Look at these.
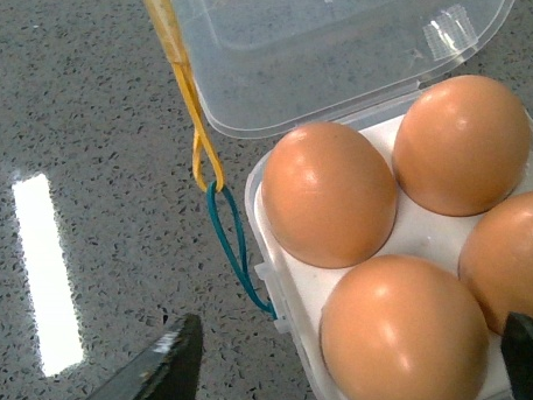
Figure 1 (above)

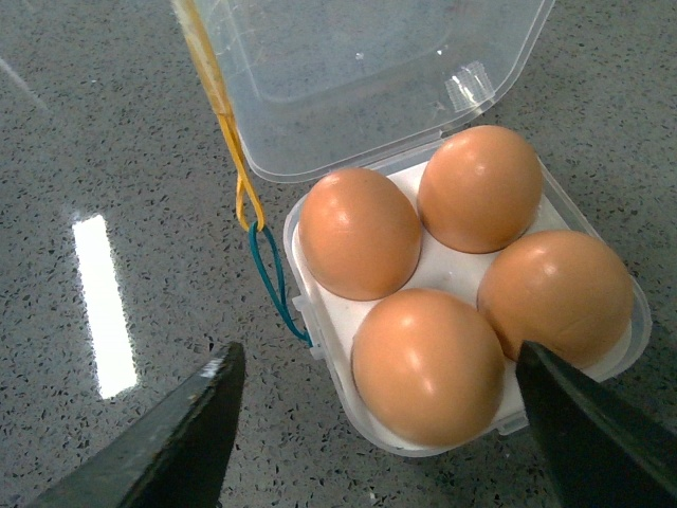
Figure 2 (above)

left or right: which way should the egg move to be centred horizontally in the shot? left
